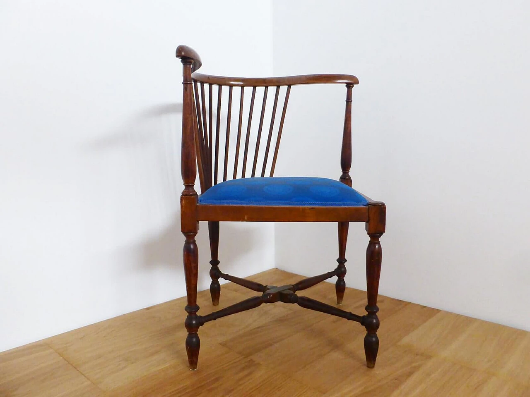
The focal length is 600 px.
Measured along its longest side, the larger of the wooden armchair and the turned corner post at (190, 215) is the wooden armchair.
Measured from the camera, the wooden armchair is 1.39 meters away.
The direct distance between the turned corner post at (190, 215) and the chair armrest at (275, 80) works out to 0.51 meters.
